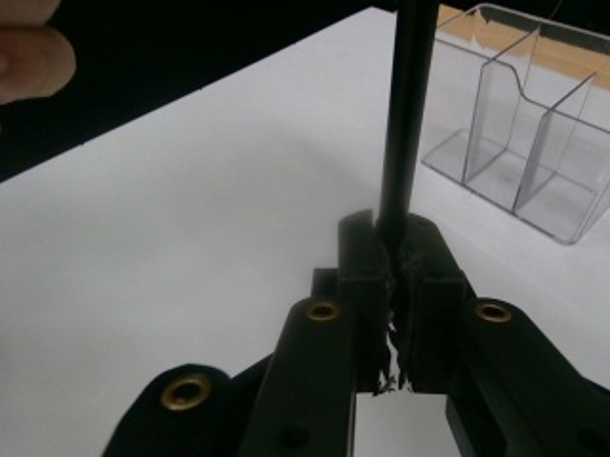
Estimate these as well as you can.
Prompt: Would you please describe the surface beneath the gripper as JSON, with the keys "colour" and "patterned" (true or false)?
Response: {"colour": "white", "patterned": false}

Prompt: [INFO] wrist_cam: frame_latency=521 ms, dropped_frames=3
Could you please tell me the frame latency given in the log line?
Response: 521 ms

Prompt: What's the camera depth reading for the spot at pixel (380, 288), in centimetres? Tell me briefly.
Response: The spot at pixel (380, 288) sits about 7.9cm away.

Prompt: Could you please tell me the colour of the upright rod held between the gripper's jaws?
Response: Black

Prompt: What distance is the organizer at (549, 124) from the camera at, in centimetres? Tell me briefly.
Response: The camera is 21.0cm from the organizer at (549, 124).

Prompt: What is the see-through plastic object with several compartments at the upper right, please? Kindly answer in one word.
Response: Organizer

